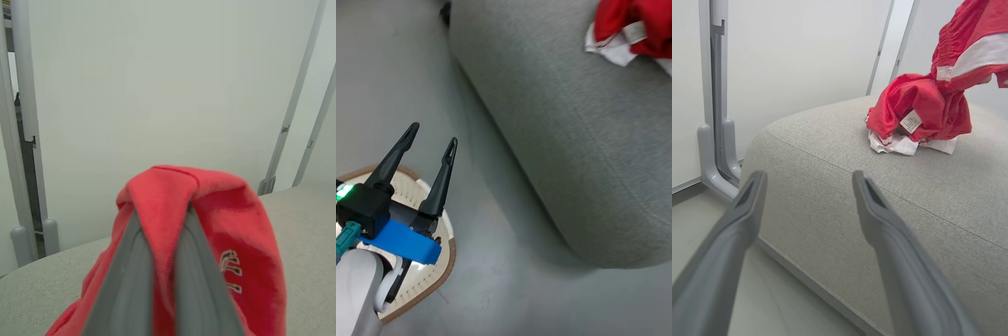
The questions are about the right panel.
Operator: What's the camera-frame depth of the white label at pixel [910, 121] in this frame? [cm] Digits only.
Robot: 35.9
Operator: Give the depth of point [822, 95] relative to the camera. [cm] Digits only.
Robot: 105.1
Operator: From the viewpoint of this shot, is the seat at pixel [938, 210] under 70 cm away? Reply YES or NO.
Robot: YES
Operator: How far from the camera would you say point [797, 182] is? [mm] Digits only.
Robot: 364
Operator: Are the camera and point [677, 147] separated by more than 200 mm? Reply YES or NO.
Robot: YES
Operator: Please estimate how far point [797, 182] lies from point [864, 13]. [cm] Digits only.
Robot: 103.1
